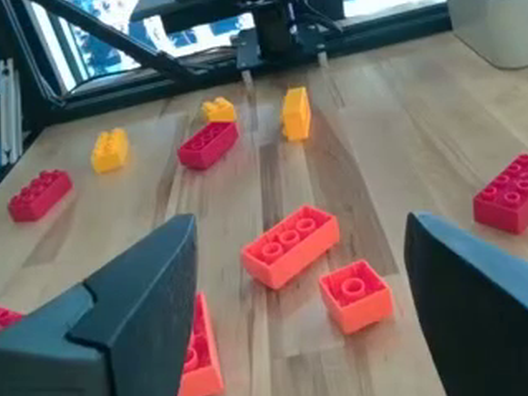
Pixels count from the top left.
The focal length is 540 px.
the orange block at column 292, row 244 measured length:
3 in
